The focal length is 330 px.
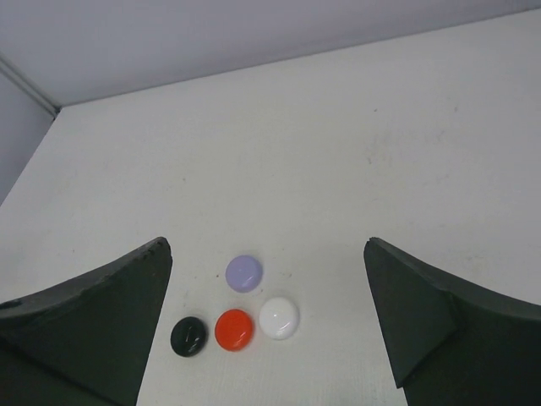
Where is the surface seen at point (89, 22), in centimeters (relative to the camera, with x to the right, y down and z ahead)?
(-39.0, -39.0, 69.4)

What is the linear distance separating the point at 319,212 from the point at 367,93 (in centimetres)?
24.2

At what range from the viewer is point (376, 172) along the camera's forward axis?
473 millimetres

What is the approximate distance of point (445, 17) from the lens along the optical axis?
59.0cm

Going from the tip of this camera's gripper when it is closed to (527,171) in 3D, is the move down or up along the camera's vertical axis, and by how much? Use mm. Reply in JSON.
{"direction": "up", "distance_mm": 60}

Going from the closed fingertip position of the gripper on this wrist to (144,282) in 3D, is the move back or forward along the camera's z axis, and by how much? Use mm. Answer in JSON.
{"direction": "back", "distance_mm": 32}

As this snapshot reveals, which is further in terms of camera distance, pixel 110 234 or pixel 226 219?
pixel 110 234

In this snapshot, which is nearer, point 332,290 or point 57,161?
point 332,290

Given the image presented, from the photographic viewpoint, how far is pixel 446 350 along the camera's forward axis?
82mm

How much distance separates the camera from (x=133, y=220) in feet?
1.888

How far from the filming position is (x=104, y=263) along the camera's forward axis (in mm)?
545

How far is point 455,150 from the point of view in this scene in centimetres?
45.2

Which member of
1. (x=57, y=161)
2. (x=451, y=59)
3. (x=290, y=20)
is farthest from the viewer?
(x=57, y=161)

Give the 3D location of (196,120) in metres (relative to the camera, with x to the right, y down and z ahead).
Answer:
(-0.154, -0.173, 0.670)

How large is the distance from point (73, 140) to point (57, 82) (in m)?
0.199

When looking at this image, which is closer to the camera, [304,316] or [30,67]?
[304,316]

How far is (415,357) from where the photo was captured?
0.327 ft

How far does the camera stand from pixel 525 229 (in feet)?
1.217

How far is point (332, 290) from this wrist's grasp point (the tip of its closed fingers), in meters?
0.279

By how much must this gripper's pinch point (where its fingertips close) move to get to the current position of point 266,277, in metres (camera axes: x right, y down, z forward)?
(-0.005, 0.080, 0.291)

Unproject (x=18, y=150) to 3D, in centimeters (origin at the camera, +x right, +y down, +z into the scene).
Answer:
(-66.8, -14.3, 85.7)

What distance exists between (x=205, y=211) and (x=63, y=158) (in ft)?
1.477

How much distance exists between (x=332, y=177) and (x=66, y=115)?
760 mm

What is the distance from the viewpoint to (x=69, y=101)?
903mm

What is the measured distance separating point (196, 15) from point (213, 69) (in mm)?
126

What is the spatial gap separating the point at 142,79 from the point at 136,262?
0.818 m

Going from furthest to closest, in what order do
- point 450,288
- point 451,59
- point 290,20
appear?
point 290,20 → point 451,59 → point 450,288
